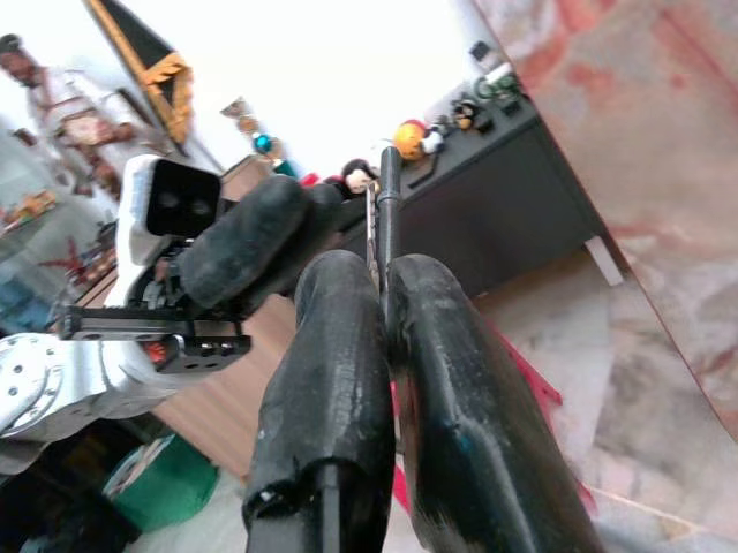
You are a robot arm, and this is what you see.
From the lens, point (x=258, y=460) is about 6.2 centimetres away.
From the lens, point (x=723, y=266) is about 43.1 centimetres away.
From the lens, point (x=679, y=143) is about 39.3 centimetres away.
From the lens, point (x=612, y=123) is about 39.6 centimetres away.
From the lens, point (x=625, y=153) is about 40.5 centimetres away.
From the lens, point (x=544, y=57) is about 38.3 centimetres away.
